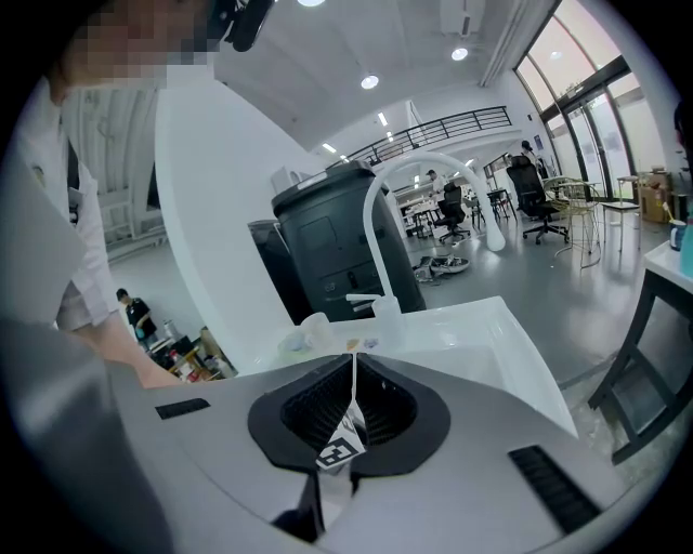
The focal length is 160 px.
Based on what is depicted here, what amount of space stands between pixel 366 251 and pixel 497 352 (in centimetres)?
57.3

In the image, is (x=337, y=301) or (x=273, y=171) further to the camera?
(x=273, y=171)

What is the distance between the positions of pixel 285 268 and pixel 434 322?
89.2 centimetres

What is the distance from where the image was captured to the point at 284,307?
0.612m

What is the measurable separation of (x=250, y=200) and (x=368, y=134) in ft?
16.795

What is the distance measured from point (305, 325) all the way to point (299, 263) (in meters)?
0.403

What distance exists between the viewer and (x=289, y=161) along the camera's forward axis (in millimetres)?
2166

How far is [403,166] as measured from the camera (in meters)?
0.211

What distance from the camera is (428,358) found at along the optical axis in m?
0.308

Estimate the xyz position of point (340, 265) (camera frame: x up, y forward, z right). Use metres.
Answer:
(0.046, 0.724, -0.055)

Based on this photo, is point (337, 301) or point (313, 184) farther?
point (337, 301)

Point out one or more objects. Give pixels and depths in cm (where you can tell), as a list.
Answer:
- railed balcony (455, 122)
- dark cabinet (330, 254): 71.6 cm
- tall arched tap (376, 265)

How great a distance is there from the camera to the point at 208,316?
425mm

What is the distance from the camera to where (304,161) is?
100.44 inches

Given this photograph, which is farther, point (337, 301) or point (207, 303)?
point (337, 301)

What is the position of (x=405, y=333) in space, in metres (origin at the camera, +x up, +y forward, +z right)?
(-0.128, 0.339, 0.115)

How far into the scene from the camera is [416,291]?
0.780m

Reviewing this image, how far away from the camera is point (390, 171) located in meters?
0.219
